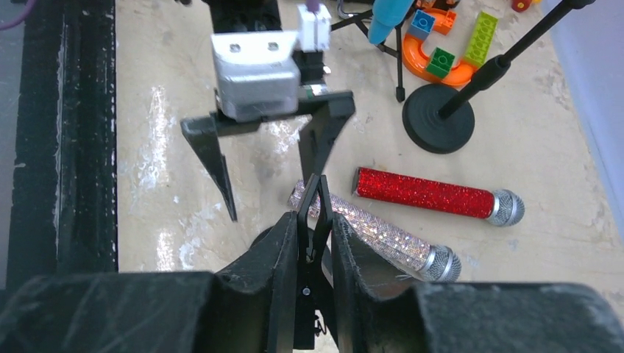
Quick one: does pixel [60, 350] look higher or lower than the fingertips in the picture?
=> lower
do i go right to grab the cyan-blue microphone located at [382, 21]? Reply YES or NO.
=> YES
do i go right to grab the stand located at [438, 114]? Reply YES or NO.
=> YES
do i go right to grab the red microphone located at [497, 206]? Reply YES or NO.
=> YES
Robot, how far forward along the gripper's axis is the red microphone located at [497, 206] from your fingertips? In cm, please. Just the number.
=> 17.9
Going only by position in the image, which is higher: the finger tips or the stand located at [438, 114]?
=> the stand located at [438, 114]
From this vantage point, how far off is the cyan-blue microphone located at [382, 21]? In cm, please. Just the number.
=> 30.5
